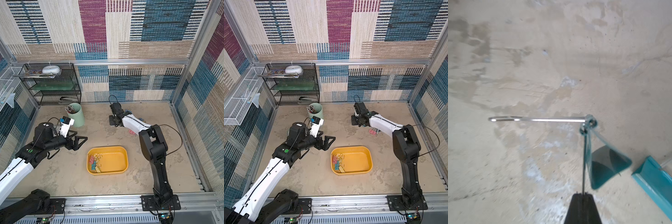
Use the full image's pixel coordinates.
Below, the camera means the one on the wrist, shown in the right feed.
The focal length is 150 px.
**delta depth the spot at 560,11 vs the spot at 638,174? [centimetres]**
Approximately 7.4 cm.

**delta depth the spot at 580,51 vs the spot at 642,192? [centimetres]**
Approximately 4.5 cm.

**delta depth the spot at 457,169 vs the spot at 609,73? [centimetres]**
Approximately 2.8 cm.

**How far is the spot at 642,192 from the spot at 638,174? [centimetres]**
I'd say 2.7 cm.

